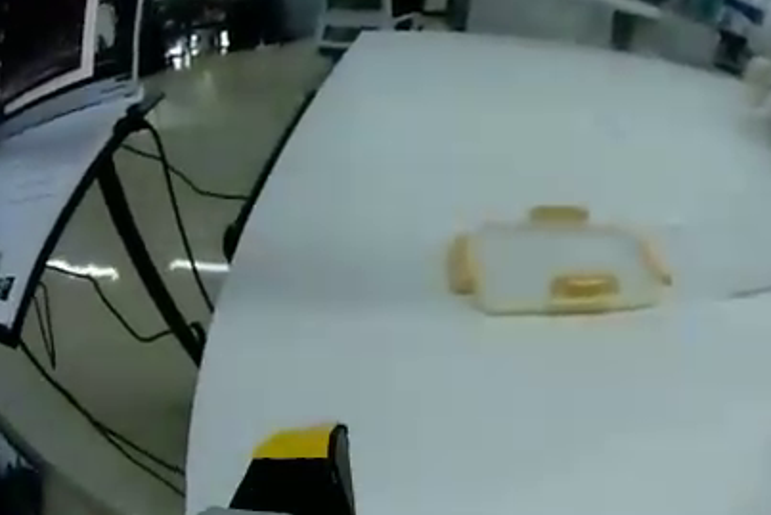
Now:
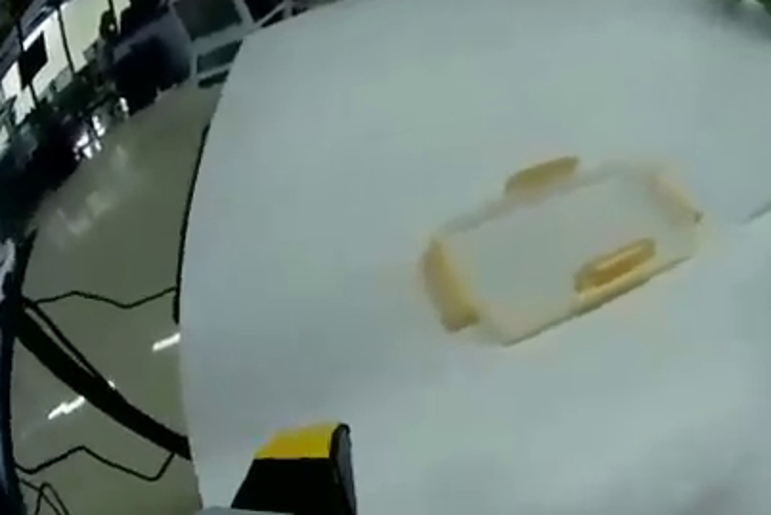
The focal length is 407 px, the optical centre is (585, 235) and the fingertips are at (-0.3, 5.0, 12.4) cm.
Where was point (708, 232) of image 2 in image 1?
[674, 294]
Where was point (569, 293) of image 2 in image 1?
[545, 295]
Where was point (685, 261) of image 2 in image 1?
[647, 308]
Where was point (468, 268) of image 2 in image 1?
[481, 257]
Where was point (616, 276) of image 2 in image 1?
[585, 296]
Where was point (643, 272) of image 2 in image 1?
[609, 303]
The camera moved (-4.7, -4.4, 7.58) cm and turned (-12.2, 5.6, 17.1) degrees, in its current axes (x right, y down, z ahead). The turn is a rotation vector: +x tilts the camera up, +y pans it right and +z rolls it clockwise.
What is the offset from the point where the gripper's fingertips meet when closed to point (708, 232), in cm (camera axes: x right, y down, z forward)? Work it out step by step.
In image 1: (674, 294)
Lens distortion: small
With the camera's turn undone = (674, 294) rotated by (12.2, -5.6, -17.1) degrees = (634, 185)
Disparity in x = 634 - 708 = -74 px
Pixels from centre = 634 - 585 = 49 px
Depth = (focal length · move right - pixels from centre · move ahead) / disparity = (407 · (-4.7) - 49 · 7.58) / (-74) = (-1912.9 - 371.42) / (-74) = -2284.32 / (-74) = 30.9 cm
Right of the camera ≈ 9.6 cm
Down from the camera ≈ -0.2 cm
From the fingertips = (right, down, depth) - fingertips = (9.6, -0.2, 30.9) - (-0.3, 5.0, 12.4) = (9.9, -5.2, 18.5) cm
Would closing now pinch that exact spot? no
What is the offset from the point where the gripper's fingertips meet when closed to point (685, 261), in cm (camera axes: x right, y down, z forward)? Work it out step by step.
In image 1: (647, 308)
Lens distortion: small
With the camera's turn undone = (647, 308) rotated by (12.2, -5.6, -17.1) degrees = (612, 206)
Disparity in x = 612 - 685 = -73 px
Pixels from centre = 612 - 585 = 27 px
Depth = (focal length · move right - pixels from centre · move ahead) / disparity = (407 · (-4.7) - 27 · 7.58) / (-73) = (-1912.9 - 204.66) / (-73) = -2117.56 / (-73) = 29.0 cm
Right of the camera ≈ 7.3 cm
Down from the camera ≈ 1.9 cm
From the fingertips = (right, down, depth) - fingertips = (7.3, 1.9, 29.0) - (-0.3, 5.0, 12.4) = (7.6, -3.1, 16.6) cm
Would closing now pinch that exact spot? no
